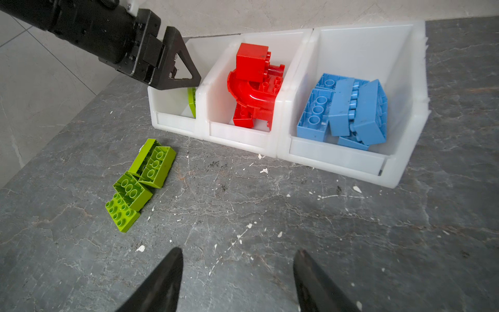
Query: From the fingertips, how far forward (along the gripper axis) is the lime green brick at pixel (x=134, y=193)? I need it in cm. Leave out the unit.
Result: 16.0
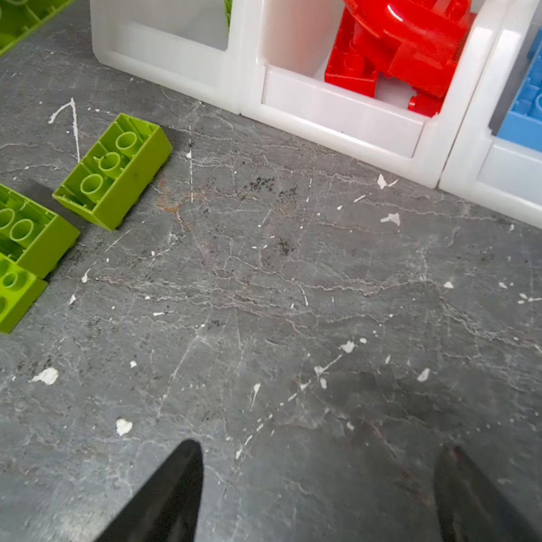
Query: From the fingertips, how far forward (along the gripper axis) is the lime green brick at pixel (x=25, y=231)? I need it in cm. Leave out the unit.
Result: 12.8
